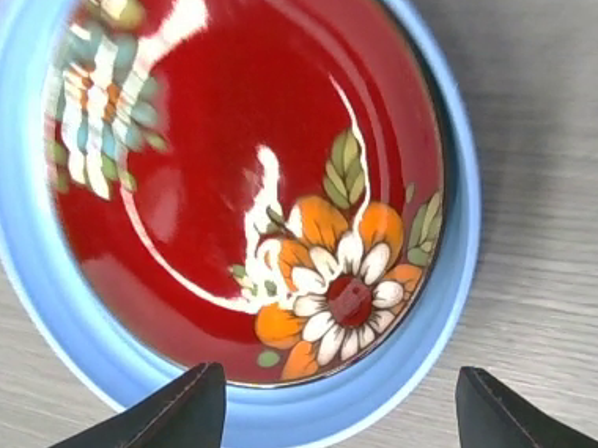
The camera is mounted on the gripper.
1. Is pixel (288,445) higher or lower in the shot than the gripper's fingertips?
lower
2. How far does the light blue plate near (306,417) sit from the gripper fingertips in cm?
9.0
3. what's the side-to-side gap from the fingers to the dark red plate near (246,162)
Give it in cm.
left by 3.4
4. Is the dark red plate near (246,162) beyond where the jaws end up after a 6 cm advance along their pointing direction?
yes
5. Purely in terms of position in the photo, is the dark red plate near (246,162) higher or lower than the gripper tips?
higher
